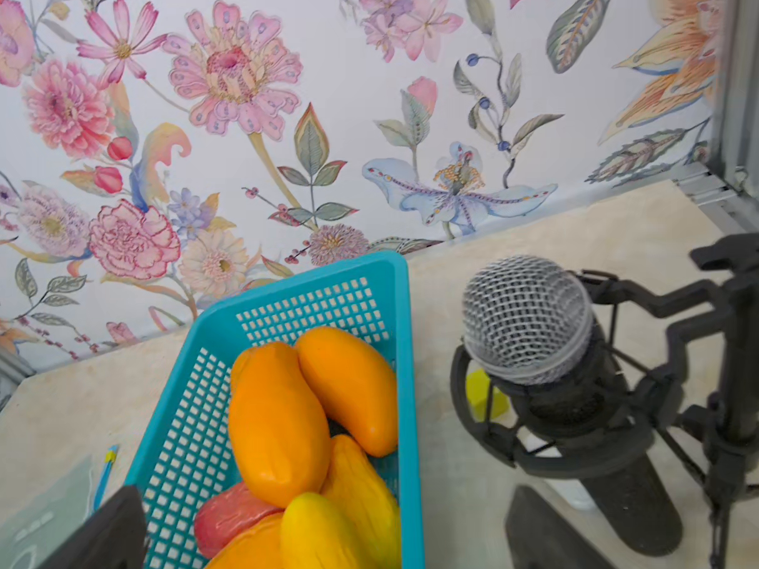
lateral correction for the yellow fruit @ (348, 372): right
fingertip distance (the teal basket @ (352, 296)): 36.1 cm
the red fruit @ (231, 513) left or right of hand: left
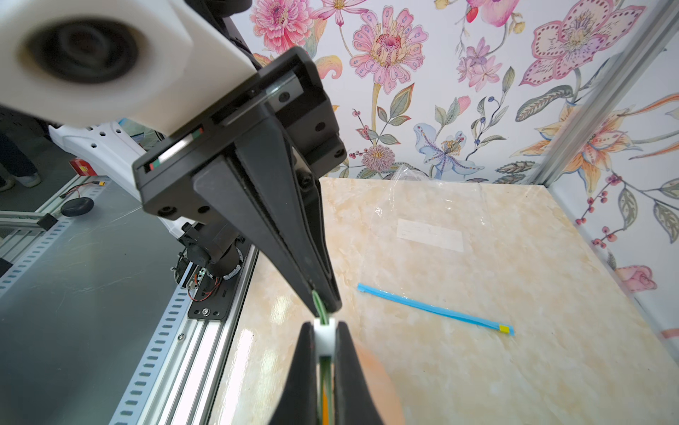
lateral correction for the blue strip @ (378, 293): right
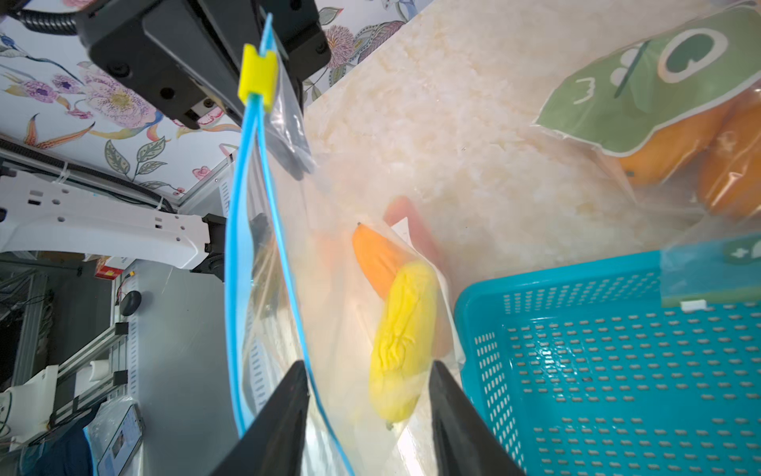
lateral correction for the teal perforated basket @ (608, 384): right
